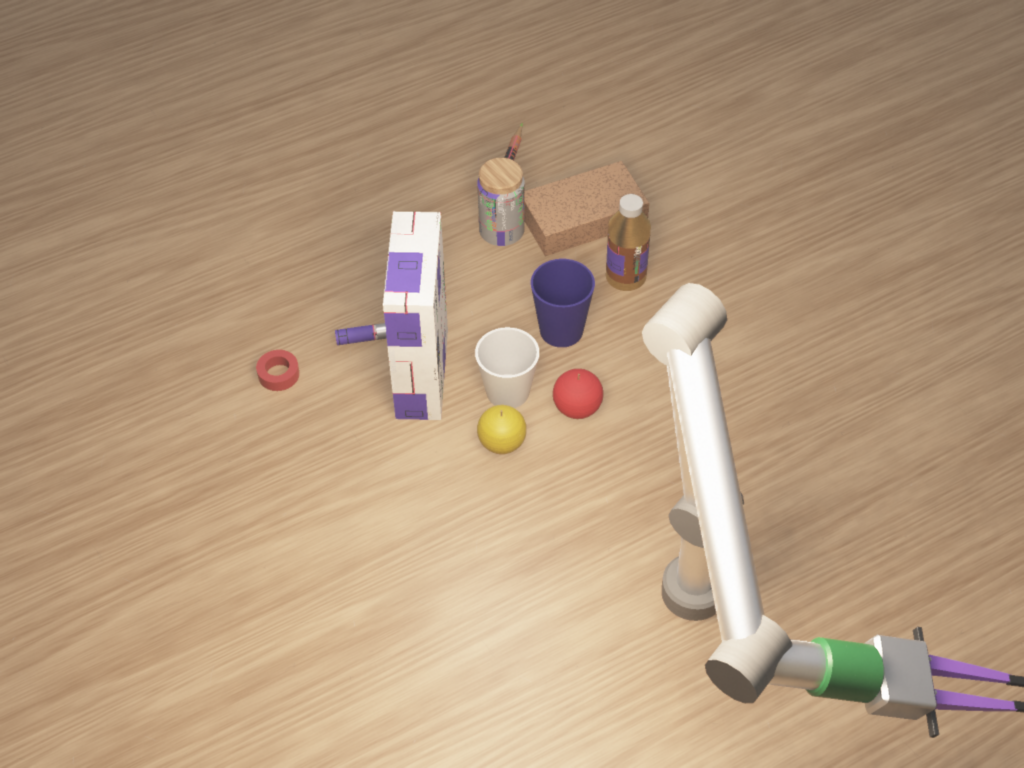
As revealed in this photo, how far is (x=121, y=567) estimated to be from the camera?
198.6cm

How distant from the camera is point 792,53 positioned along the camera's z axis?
2539mm

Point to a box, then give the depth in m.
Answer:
(578,207), 2.285 m

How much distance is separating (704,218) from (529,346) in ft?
1.264

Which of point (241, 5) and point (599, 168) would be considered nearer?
point (599, 168)

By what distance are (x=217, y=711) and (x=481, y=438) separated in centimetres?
46.4

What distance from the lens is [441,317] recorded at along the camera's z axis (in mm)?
2080

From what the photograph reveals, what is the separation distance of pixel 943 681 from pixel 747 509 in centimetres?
31.2

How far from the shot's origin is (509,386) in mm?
2075

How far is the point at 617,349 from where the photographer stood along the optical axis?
7.170 ft

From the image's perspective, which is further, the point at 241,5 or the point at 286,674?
the point at 241,5

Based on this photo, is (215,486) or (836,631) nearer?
(836,631)

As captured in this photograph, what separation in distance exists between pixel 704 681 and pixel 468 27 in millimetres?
1174

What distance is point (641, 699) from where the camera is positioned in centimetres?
187.4

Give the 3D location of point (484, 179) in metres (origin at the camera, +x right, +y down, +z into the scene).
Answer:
(-0.037, -0.275, 2.214)

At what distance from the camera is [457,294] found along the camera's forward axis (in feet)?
7.370

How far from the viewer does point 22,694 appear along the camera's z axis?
188.4cm

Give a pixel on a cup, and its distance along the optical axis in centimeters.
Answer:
(562,300), 220.1 centimeters

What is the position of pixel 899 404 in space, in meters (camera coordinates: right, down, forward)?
(0.501, 0.026, 2.126)
